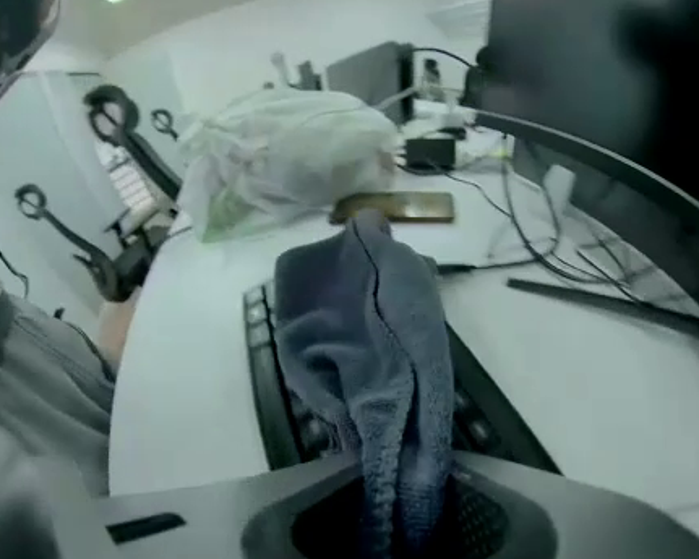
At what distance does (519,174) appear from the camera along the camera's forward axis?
12.87 inches

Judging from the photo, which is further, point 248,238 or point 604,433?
point 248,238

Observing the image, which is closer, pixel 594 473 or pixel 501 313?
pixel 594 473

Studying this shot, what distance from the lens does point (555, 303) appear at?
0.16 metres

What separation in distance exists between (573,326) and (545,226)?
6.23 inches

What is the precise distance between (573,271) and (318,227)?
0.973ft

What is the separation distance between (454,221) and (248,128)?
290 millimetres

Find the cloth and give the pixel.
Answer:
(367, 332)

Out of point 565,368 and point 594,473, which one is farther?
point 565,368

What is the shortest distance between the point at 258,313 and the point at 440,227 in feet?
0.69

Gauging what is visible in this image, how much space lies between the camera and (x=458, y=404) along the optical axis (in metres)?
0.11

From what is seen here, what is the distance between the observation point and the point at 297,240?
0.31 metres

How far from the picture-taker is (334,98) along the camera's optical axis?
312mm

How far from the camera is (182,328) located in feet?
0.80

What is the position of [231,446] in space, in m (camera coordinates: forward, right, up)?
(0.140, -0.085, -0.106)

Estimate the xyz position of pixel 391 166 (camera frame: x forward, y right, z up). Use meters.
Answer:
(0.354, 0.057, 0.170)

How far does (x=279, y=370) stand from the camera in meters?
0.16

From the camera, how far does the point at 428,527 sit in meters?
0.06
